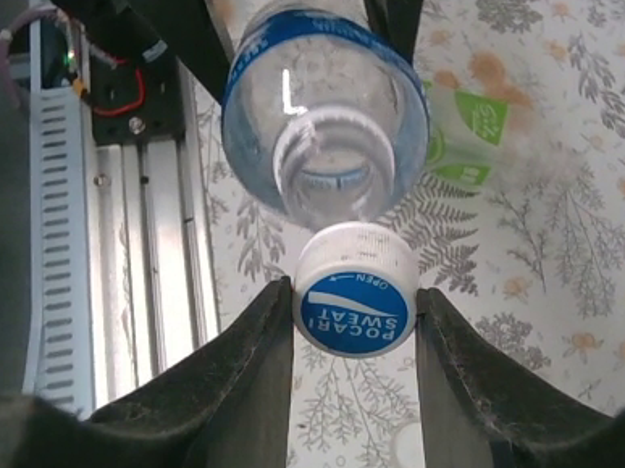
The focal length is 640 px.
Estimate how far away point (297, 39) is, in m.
0.178
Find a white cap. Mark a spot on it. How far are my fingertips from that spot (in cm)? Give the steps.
Where the fingertips would meet: at (357, 300), depth: about 14.9 cm
White cap: at (356, 278), depth: about 13.7 cm
Forward = object depth - fingertip depth = 13.7 - 14.9 = -1.2 cm
Right of the fingertips: about 0.0 cm
Down from the fingertips: about -0.6 cm
Distance = sqrt(forward^2 + right^2 + down^2) = sqrt((-1.2)^2 + 0.0^2 + (-0.6)^2) = 1.3 cm
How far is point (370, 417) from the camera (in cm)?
43.8
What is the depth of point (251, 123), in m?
0.182
